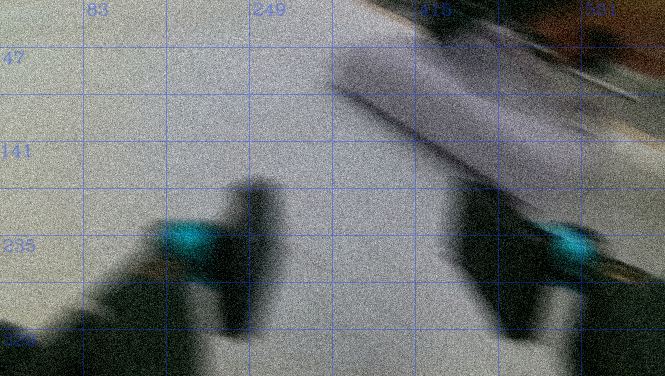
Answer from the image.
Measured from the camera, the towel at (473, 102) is 0.227 m away.
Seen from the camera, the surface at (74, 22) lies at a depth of 0.278 m.
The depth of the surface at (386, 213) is 0.194 m.
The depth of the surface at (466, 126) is 0.224 m.
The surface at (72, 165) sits 0.171 m from the camera.
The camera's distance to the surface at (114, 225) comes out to 0.151 m.
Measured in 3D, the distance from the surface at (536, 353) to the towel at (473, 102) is 0.151 m.
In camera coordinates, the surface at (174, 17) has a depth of 0.328 m.
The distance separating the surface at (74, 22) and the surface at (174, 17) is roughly 0.083 m.
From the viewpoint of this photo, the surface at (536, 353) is 0.150 m away.
